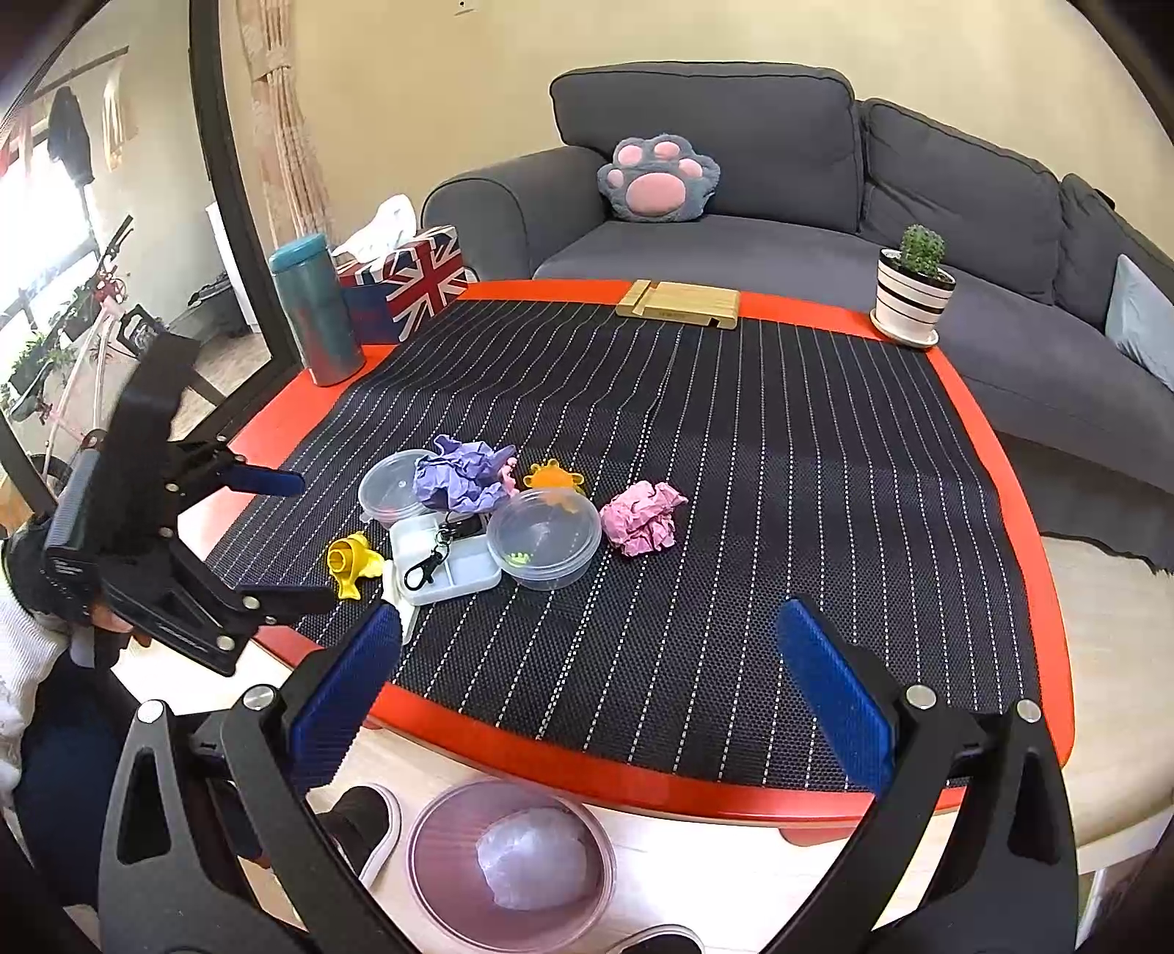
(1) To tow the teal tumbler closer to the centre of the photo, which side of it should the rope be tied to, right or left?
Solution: right
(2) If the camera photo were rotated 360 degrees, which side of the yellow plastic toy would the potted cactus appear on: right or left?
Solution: right
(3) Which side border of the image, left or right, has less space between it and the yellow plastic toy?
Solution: left
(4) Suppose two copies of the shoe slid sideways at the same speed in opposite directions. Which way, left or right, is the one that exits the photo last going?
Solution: right
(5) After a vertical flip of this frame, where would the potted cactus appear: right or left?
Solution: right
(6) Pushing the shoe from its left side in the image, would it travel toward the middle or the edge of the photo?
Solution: the middle
